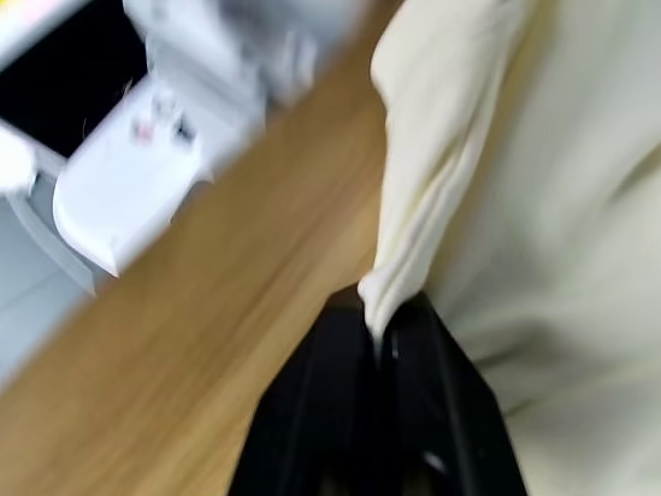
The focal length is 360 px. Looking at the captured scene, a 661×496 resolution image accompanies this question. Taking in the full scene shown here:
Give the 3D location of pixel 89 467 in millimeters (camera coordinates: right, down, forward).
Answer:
(-62, 56, 94)

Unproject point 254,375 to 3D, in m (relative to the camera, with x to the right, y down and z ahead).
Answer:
(-0.021, 0.036, 0.103)

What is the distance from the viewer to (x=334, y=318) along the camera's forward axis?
0.071m

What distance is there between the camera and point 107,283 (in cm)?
10.7

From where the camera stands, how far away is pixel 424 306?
7.1 centimetres

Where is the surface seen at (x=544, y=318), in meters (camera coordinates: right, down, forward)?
(0.051, 0.017, 0.085)

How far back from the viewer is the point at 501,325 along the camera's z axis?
0.085 m

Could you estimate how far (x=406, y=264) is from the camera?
0.081 metres

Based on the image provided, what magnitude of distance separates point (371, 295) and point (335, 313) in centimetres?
1.0

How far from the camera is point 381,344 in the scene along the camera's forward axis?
0.070m

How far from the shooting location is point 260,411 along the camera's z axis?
6.1 centimetres

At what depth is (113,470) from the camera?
0.095 metres

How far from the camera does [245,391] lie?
0.335ft
